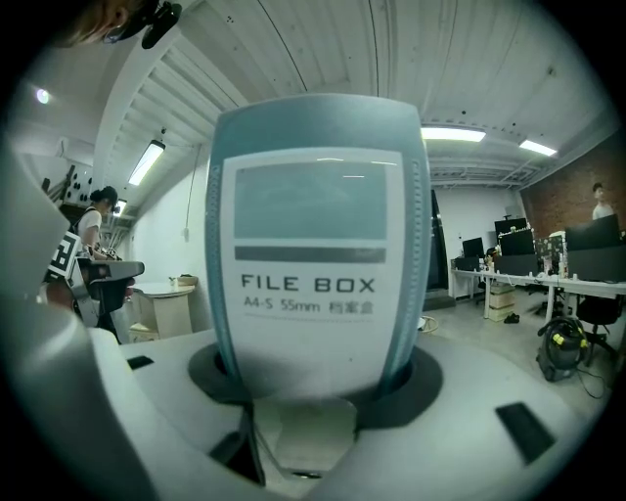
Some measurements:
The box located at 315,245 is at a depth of 4.4cm.
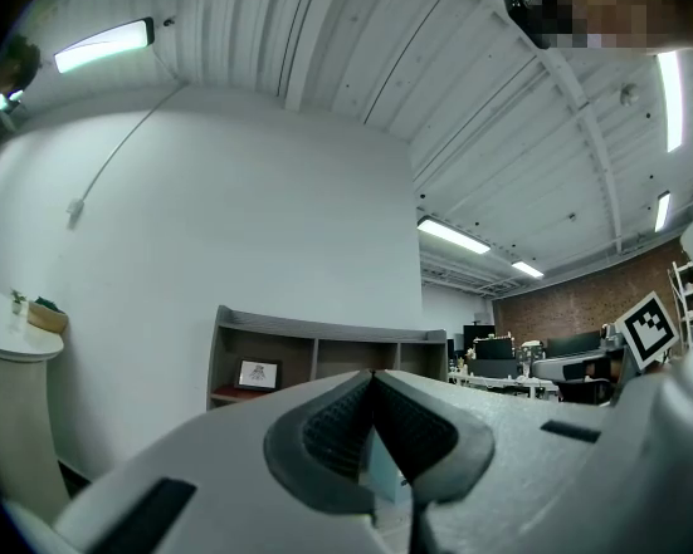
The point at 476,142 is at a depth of 119.7cm.
